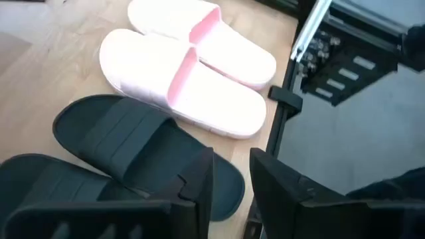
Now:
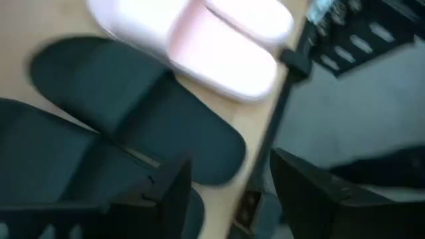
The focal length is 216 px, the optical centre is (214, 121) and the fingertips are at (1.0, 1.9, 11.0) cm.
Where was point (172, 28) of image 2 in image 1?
[171, 82]
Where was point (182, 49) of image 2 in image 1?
[180, 98]
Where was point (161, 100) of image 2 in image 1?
[164, 144]
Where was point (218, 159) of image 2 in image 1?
[219, 196]
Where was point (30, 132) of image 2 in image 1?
[55, 181]
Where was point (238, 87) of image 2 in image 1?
[232, 126]
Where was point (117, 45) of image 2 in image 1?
[125, 101]
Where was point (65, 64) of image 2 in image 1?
[83, 120]
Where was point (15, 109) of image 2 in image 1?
[43, 162]
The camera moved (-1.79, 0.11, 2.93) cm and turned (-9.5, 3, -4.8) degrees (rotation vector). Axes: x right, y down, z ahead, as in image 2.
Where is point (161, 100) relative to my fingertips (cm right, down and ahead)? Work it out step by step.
Same point in image 1: (164, 144)
Lens distortion: small
Corrected for the turn = (164, 144) rotated by (9.5, -3, 4.8) degrees = (152, 103)
Shift in x = 152 - 161 = -9 px, too small to triangulate
Estimated depth: about 22.9 cm
Right of the camera = (x - centre x) * depth / focal length = (161 - 214) * 22.9 / 216 = -5.6 cm
Down from the camera = (y - centre y) * depth / focal length = (100 - 121) * 22.9 / 216 = -2.2 cm
From the fingertips = (right, down, depth) - fingertips = (-5.6, -2.2, 22.9) - (1.0, 1.9, 11.0) = (-6.6, -4.1, 11.9) cm
Would the fingertips close on that exact spot? no
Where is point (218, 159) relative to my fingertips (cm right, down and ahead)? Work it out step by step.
Same point in image 1: (219, 196)
Lens distortion: small
Corrected for the turn = (219, 196) rotated by (9.5, -3, 4.8) degrees = (203, 157)
Shift in x = 203 - 218 = -15 px
Pixels from centre = 203 - 214 = -11 px
Depth = (focal length * move right - pixels from centre * move ahead) / shift = (216 * (-1.79) - (-11) * 2.93) / (-15) = (-386.64 - (-32.23)) / (-15) = -354.41 / (-15) = 23.6 cm
Right of the camera = (x - centre x) * depth / focal length = (218 - 214) * 23.6 / 216 = 0.4 cm
Down from the camera = (y - centre y) * depth / focal length = (159 - 121) * 23.6 / 216 = 4.2 cm
From the fingertips = (right, down, depth) - fingertips = (0.4, 4.2, 23.6) - (1.0, 1.9, 11.0) = (-0.6, 2.3, 12.6) cm
Would the fingertips close on that exact spot? no
